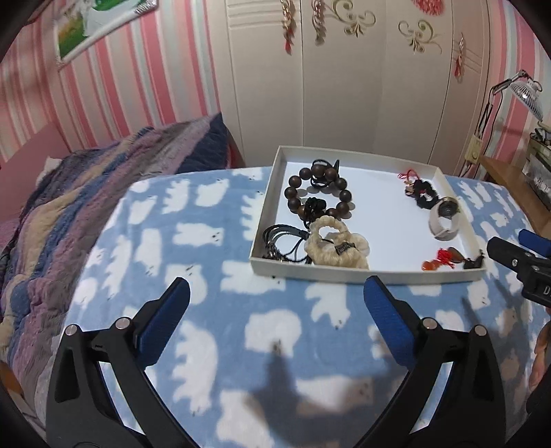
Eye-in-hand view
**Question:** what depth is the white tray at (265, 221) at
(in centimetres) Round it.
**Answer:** 28 cm.

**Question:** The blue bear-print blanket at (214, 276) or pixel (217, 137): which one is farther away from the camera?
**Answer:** Pixel (217, 137).

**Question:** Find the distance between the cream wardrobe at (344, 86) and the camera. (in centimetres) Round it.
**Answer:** 83 cm.

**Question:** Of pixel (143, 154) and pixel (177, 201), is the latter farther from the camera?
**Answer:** No.

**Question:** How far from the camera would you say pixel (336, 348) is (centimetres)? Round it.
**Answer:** 18 cm.

